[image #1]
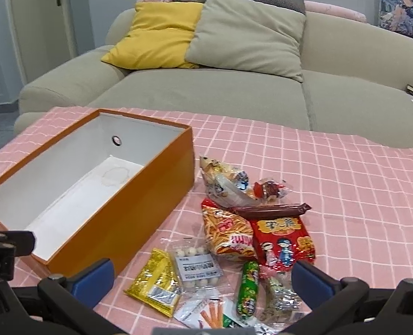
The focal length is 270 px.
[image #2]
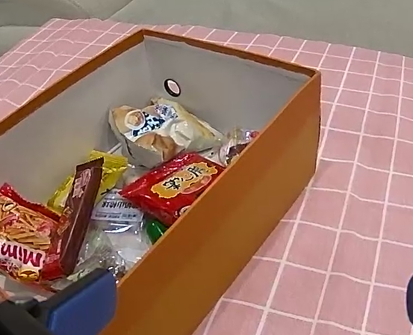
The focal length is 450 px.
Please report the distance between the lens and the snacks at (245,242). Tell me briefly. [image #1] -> 33.8 centimeters or so.
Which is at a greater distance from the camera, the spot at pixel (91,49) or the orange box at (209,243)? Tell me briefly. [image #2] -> That's the spot at pixel (91,49).
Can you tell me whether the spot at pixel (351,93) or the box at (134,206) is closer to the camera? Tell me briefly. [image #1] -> It's the box at (134,206).
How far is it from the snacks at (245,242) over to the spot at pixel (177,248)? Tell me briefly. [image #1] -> It comes to 9.3 centimeters.
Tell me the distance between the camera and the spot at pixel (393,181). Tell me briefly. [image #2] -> Its depth is about 42.4 centimeters.
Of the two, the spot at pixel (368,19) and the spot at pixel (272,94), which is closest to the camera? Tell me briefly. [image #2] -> The spot at pixel (272,94), I think.
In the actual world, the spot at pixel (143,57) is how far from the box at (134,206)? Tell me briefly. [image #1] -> Looks like 88.7 centimeters.
